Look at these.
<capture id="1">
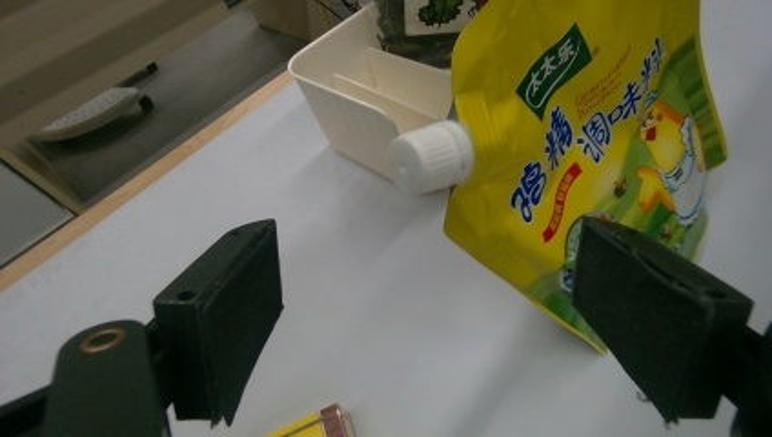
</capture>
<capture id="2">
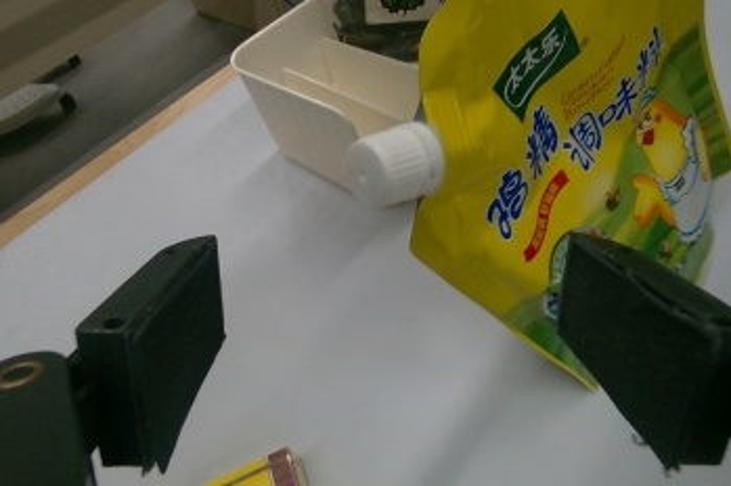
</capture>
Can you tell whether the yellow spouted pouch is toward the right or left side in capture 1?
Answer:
right
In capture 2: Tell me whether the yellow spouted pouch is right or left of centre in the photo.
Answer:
right
